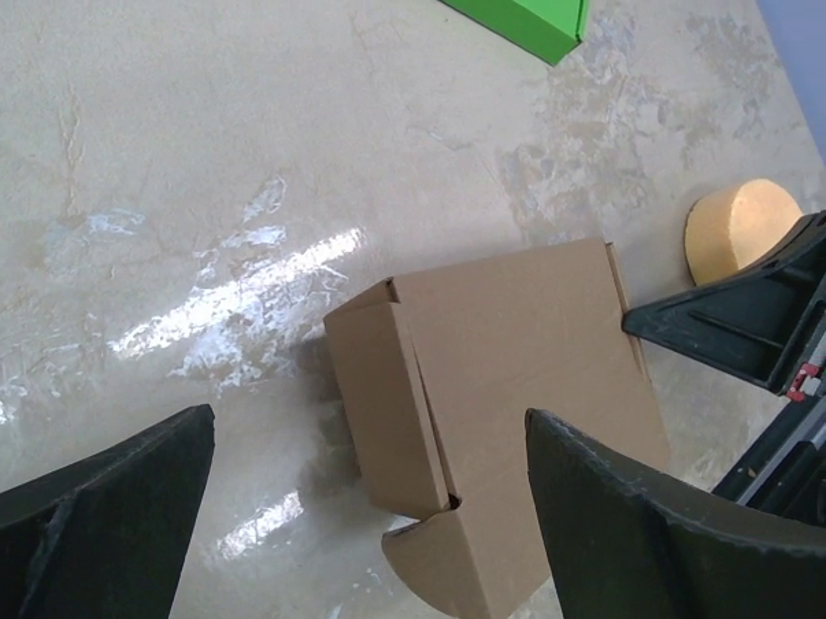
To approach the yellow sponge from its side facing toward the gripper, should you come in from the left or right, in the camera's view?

left

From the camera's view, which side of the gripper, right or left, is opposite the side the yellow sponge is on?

left

